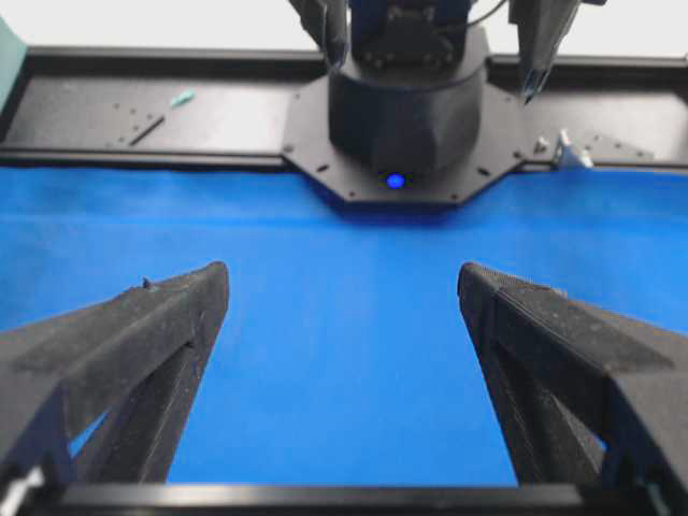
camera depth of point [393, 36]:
505 mm
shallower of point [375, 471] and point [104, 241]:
Point [375, 471]
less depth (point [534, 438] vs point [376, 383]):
Point [534, 438]
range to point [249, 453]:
412 mm
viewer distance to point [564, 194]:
547 mm
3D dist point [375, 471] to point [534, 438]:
292 mm
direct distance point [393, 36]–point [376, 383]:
253 mm
